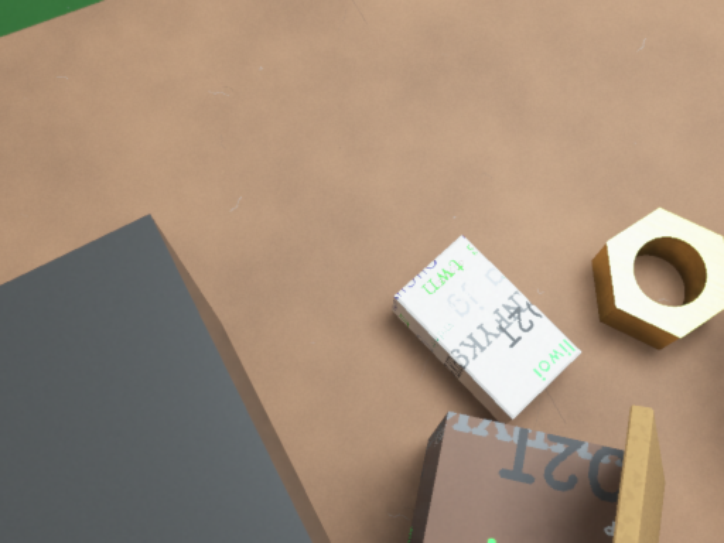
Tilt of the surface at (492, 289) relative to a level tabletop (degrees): 0°
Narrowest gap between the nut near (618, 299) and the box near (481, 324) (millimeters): 19mm
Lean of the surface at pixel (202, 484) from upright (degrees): 90°
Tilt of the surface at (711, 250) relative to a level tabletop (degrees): 0°
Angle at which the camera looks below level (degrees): 73°
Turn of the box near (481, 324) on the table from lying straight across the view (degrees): 47°
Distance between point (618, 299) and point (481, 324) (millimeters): 45mm
